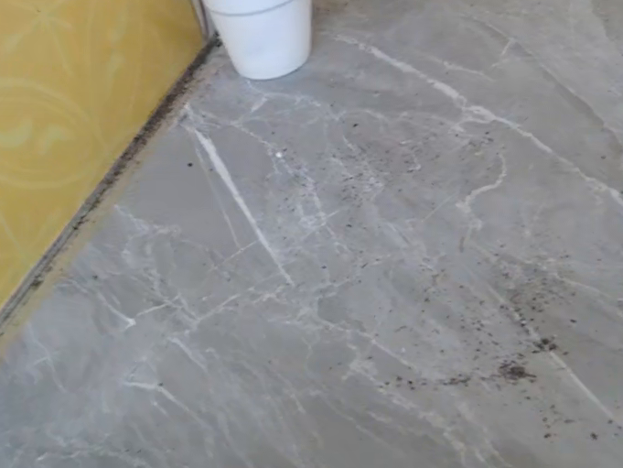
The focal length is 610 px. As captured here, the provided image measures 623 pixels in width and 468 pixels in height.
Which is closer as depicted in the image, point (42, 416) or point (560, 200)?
point (42, 416)

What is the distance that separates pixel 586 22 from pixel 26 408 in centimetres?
34.6

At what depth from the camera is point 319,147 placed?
0.32 metres

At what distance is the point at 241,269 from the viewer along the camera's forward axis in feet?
0.88

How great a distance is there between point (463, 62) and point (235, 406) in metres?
0.23

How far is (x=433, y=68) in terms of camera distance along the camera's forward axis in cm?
35.3

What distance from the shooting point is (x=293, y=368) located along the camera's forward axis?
0.23 metres

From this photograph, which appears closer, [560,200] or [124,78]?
[560,200]

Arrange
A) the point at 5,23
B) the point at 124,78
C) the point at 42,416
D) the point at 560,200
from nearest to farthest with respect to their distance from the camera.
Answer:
1. the point at 42,416
2. the point at 560,200
3. the point at 5,23
4. the point at 124,78

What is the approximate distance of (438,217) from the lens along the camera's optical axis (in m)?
0.27

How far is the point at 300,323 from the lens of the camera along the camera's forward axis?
0.24 meters

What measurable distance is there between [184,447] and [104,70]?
0.27 m

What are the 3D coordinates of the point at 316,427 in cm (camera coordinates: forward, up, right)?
(21.1, -6.2, 0.2)

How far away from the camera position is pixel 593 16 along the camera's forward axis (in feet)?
1.19

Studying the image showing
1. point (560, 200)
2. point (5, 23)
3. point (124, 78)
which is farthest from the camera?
point (124, 78)

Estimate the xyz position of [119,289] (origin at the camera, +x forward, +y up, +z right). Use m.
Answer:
(0.274, -0.024, -0.087)

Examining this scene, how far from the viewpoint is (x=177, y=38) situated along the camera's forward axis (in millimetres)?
472

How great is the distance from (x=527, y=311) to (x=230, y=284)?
12.0cm

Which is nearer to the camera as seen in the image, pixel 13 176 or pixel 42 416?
pixel 42 416

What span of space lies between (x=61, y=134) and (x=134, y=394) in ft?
0.65

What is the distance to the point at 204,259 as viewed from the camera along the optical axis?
0.28 m

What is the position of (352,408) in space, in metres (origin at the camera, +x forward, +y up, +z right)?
(0.214, -0.057, 0.014)

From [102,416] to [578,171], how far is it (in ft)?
0.73
